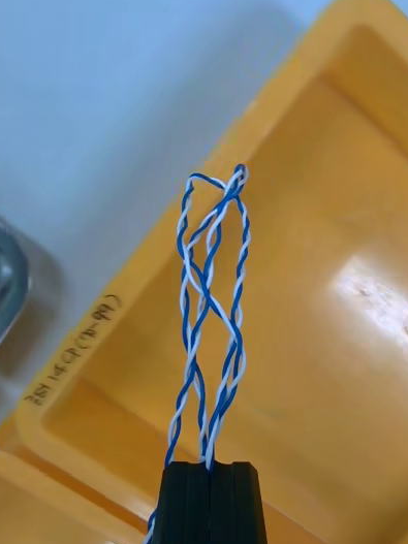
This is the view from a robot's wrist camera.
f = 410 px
- measured depth of the point at (117,14): 0.25m
- spatial distance the point at (169,389) to the point at (314,526): 0.17m
- measured depth of the point at (2,106): 0.26m
- the point at (314,526) camera distance: 0.33m
- the point at (169,389) depth: 0.30m
